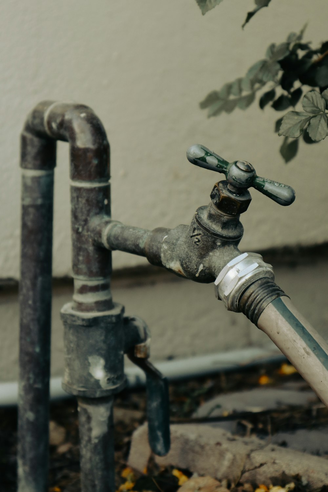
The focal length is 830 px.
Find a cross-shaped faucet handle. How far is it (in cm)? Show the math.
Location: (241, 174)
Edges: (187, 150), (294, 198)
Apparent span = sqrt((294 - 187)^2 + (198 - 150)^2) = 117 px
Real span: about 8.0 cm
Depth = focal length * real span / apparent span = 830 * 8.0 / 117 = 56.8 cm
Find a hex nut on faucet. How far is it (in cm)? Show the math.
Location: (229, 199)
Edges: (211, 191), (248, 206)
Apparent span = sqrt((248 - 211)^2 + (206 - 191)^2) = 40 px
Real span: about 2.7 cm
Depth = focal length * real span / apparent span = 830 * 2.7 / 40 = 56.0 cm
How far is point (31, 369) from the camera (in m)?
0.75
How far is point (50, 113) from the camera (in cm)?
69.7
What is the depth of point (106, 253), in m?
0.68
